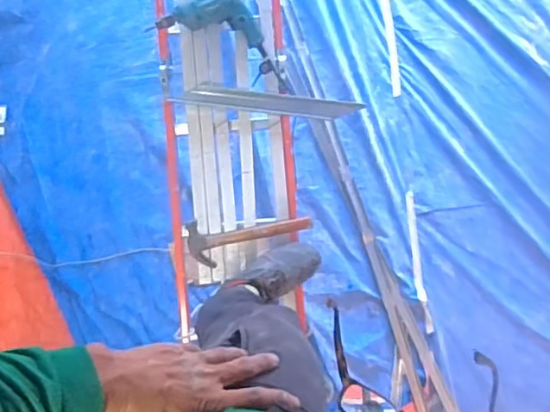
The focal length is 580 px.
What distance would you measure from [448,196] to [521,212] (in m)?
0.33

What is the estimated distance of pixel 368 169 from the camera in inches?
103.60

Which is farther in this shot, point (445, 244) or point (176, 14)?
point (445, 244)

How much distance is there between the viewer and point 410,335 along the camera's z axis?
2608mm

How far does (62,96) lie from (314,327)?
1.48m

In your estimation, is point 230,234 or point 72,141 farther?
point 72,141

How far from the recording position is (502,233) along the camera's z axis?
2644 mm

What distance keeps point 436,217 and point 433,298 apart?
36.9 cm

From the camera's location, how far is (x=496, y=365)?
8.617 feet

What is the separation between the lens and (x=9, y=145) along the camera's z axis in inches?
99.59

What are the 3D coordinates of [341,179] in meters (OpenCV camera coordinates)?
(0.296, -0.117, 2.598)

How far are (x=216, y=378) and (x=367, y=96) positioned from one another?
7.445 ft

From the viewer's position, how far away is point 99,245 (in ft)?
8.49

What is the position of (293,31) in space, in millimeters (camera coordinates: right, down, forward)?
(81, -790, 2635)

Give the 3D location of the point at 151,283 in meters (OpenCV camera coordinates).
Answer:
(-0.556, 0.348, 2.600)

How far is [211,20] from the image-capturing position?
4.743 ft

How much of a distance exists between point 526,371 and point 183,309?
5.872 feet

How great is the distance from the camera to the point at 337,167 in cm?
260.1

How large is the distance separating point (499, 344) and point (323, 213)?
98.4cm

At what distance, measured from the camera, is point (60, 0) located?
8.344 feet

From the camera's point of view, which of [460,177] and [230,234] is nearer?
[230,234]
